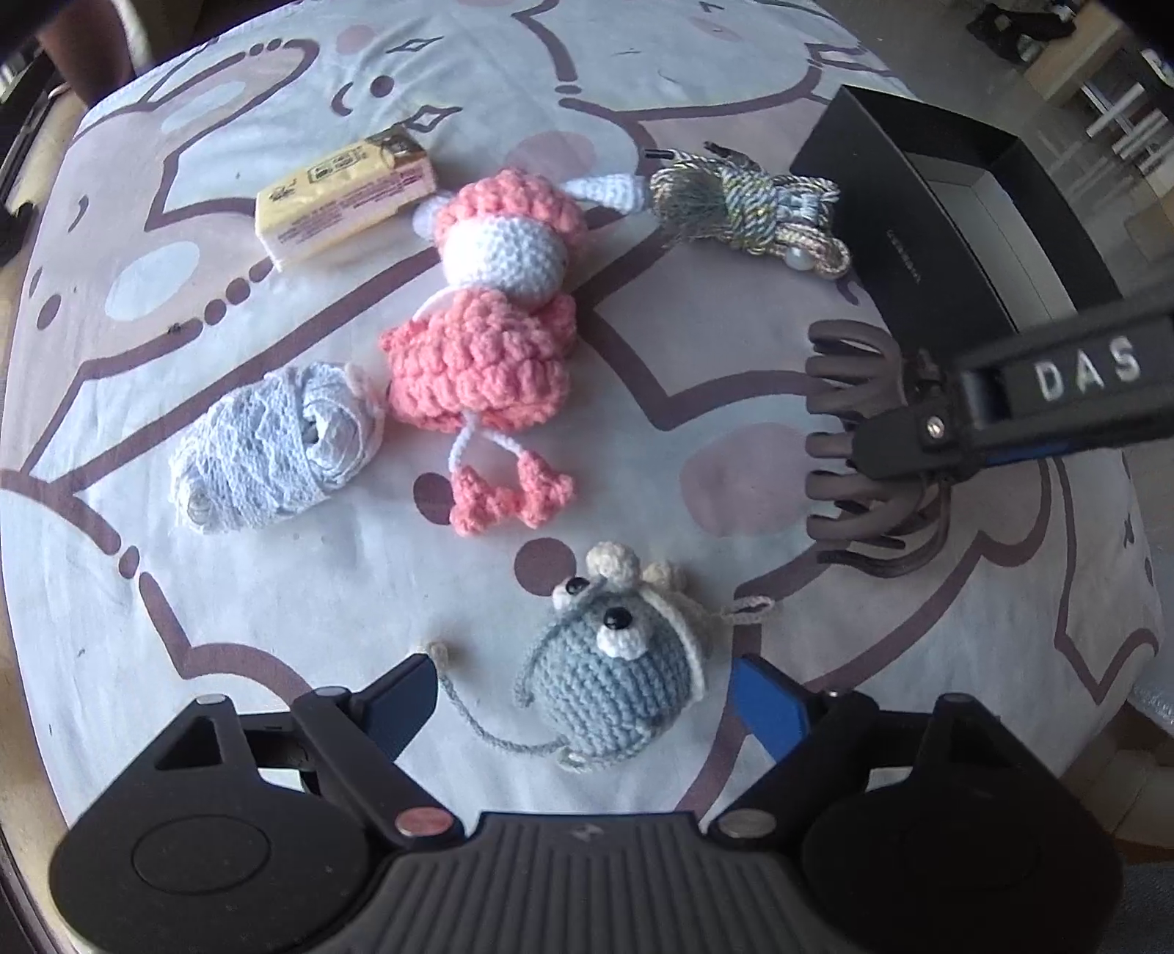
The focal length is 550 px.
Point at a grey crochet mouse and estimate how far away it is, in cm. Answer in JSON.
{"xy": [613, 671], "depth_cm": 14.0}
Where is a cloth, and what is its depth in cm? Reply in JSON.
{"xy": [682, 425], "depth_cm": 20.3}
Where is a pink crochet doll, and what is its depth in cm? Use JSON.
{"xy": [478, 362], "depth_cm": 14.7}
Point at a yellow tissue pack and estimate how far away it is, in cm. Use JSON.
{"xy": [356, 187], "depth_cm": 16.8}
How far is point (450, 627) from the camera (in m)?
0.183
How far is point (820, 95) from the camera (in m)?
0.266
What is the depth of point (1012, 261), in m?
0.264
